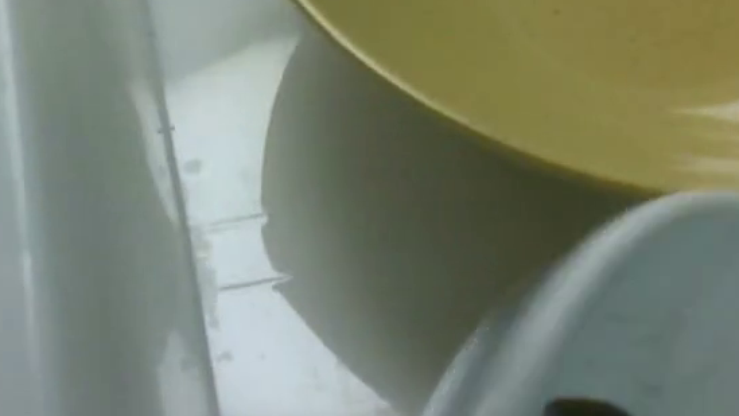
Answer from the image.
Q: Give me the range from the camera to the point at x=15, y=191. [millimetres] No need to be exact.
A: 168 mm
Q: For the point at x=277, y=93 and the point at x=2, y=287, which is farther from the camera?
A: the point at x=277, y=93
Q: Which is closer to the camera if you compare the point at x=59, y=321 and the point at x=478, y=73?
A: the point at x=59, y=321
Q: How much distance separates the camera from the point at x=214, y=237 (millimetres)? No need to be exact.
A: 322 mm
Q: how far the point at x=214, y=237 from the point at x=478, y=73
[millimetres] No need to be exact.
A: 81 mm
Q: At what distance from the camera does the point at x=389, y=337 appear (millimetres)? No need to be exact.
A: 306 mm
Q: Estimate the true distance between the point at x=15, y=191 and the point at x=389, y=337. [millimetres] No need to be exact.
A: 153 mm
